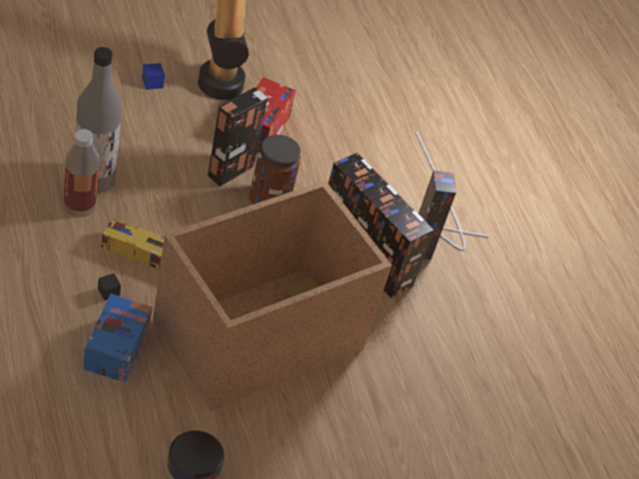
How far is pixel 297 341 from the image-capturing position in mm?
2084

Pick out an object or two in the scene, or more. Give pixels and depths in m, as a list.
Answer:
- box [237, 136]: 2.348 m
- can [196, 456]: 1.993 m

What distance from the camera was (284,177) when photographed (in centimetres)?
232.7

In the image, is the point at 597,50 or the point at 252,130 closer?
the point at 252,130

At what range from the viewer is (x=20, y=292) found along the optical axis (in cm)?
218.2

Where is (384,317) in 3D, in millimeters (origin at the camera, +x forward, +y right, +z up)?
(2287, 114, -137)

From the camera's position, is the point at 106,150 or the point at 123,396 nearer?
the point at 123,396

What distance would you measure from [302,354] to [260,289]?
0.193 m

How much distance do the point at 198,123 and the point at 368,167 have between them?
40.0cm

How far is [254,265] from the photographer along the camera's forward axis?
7.292 feet

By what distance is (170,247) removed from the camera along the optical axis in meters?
2.029

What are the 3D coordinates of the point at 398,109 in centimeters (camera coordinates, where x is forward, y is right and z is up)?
(265.7, 16.1, 26.4)

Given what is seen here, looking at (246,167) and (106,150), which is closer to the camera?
(106,150)

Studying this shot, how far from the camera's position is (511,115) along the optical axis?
2.707 metres

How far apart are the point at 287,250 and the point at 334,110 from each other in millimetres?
474

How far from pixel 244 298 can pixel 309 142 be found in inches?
16.77

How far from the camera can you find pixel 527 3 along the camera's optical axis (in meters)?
2.975

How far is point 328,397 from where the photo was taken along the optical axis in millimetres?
2153
